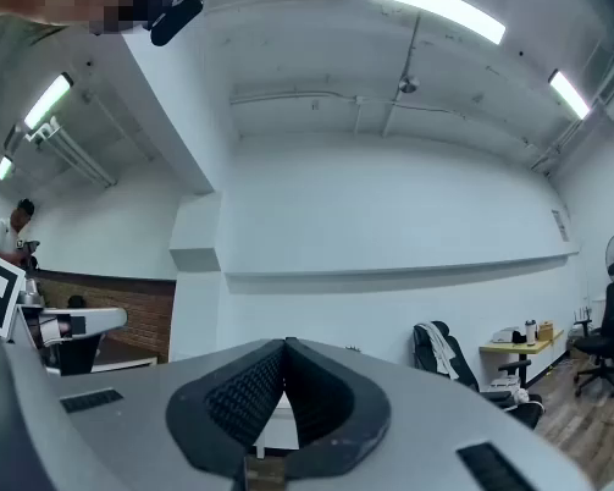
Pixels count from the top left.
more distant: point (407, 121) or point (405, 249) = Point (407, 121).
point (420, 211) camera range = 5.0 feet.
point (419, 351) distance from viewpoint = 3.8 feet.
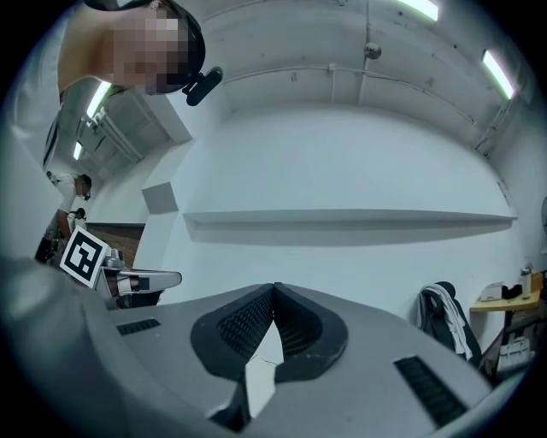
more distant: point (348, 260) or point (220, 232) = Point (220, 232).
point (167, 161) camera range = 2.7 feet.
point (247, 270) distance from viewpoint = 2.3 feet.
